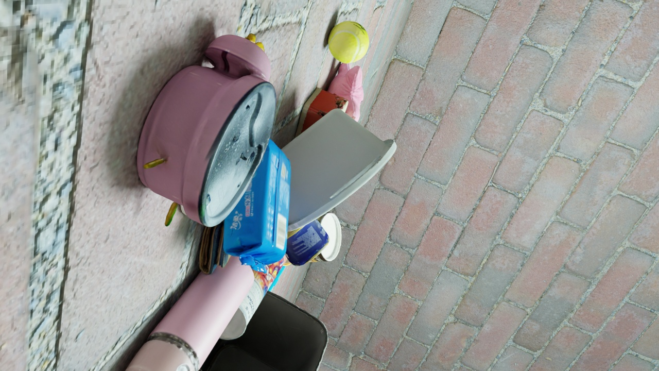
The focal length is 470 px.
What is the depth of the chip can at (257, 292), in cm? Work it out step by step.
Opposite edges: (284, 255), (232, 339)
Physical span across the line of sight ≈ 16.4 cm
Span in the image = sqrt((284 - 232)^2 + (339 - 255)^2) = 99 px
Depth = focal length * physical span / span in the image = 470 * 16.4 / 99 = 77.9 cm
